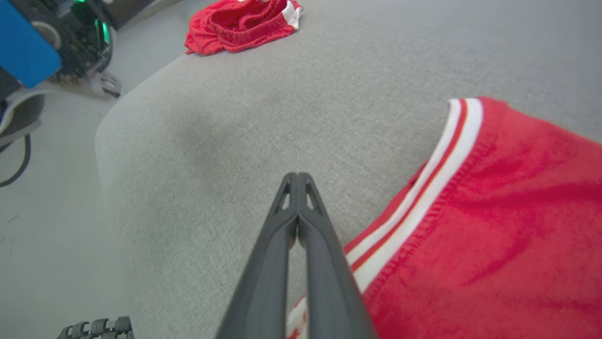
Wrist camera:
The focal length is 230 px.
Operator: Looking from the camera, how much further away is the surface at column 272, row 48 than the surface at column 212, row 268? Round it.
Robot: roughly 15cm
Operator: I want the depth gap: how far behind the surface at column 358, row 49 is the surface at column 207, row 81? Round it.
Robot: roughly 5cm
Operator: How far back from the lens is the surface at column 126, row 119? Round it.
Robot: roughly 33cm
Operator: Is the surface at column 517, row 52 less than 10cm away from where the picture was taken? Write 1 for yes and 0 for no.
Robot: 0
